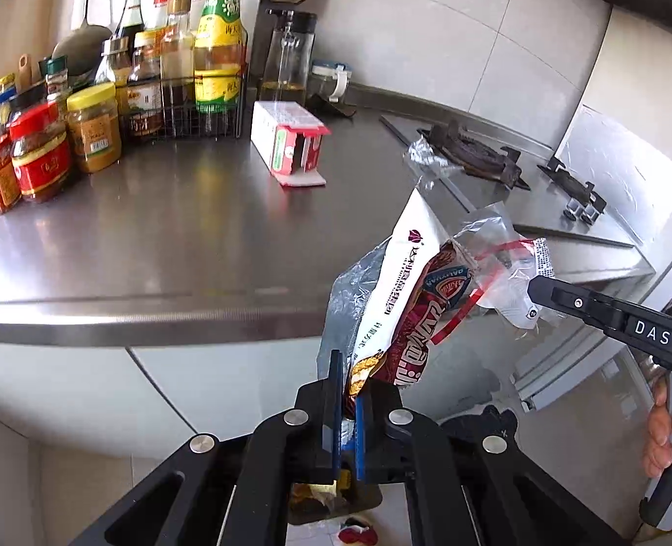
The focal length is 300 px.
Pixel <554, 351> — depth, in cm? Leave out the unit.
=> 87.9
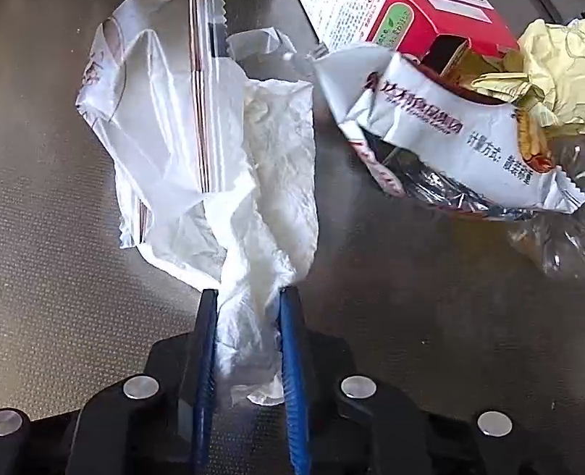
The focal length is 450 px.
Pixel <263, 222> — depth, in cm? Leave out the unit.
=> 10.6
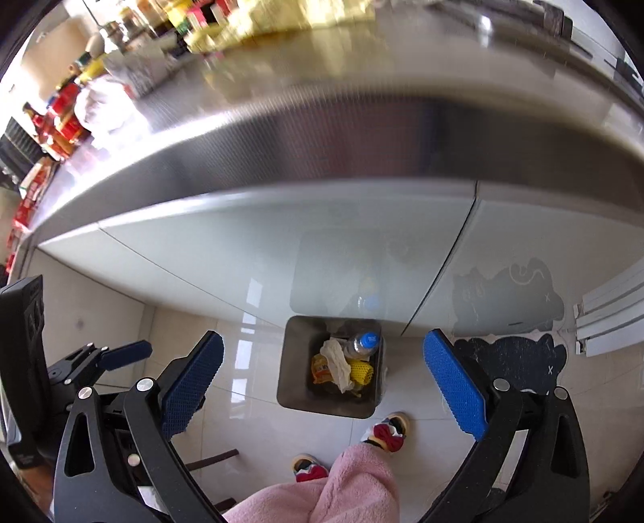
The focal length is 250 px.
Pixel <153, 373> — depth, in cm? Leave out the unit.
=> 92.3
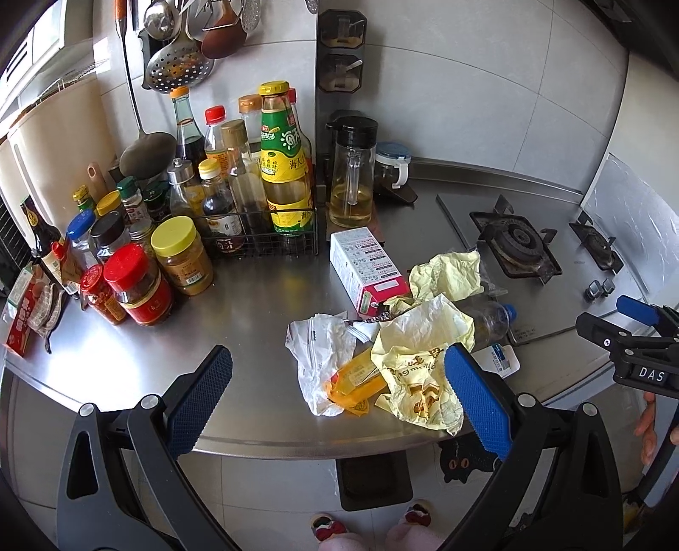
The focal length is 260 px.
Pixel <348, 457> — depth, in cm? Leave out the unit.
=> 23.7
